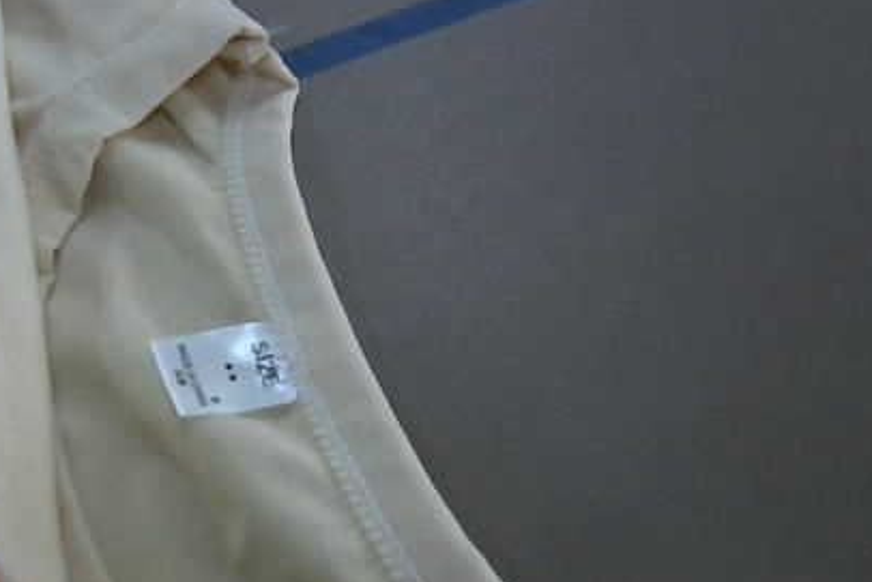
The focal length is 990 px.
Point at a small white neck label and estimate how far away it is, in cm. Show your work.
Location: (220, 370)
Opposite edges: (166, 382), (287, 359)
Apparent size = √((287 - 166)² + (382 - 359)²) = 123 px
Real size ≈ 2.5 cm
Depth = focal length · real size / apparent size = 990 · 2.5 / 123 = 20.1 cm
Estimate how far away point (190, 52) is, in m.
0.23
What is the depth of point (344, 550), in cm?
18.4
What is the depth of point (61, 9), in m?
0.26
